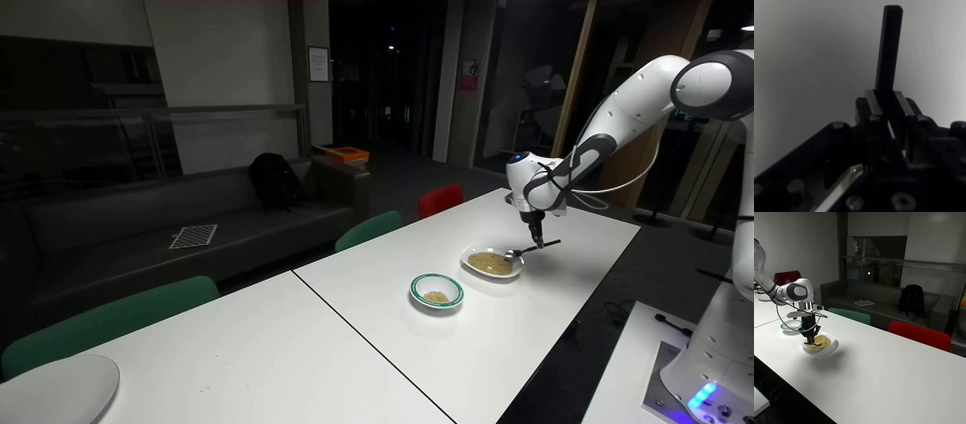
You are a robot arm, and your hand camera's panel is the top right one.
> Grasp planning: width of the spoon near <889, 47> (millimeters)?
11mm
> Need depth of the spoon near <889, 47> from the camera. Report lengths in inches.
6.2in
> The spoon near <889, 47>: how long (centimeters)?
5.5cm
